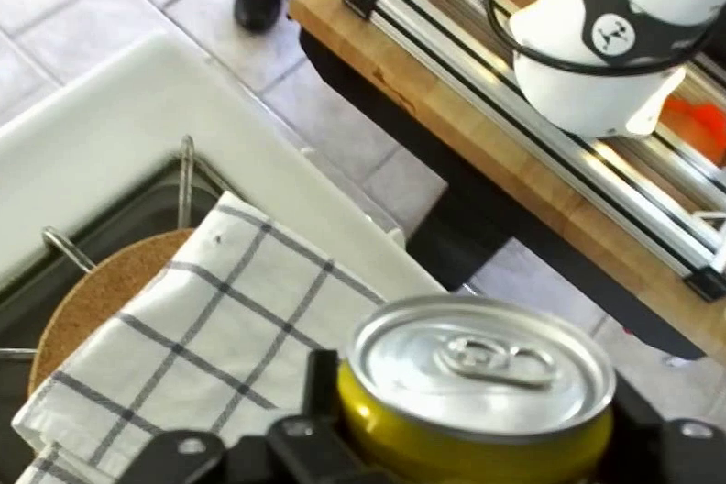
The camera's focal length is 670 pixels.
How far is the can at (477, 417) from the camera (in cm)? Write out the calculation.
Physical size ≈ 5.4 cm
Endpoints: (339, 380), (603, 451)
Apparent size = √((603 - 339)² + (451 - 380)²) = 273 px
Depth = focal length × physical size / apparent size = 670 × 5.4 / 273 = 13.3 cm
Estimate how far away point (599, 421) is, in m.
0.132
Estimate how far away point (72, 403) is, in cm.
31.3
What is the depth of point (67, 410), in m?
0.311
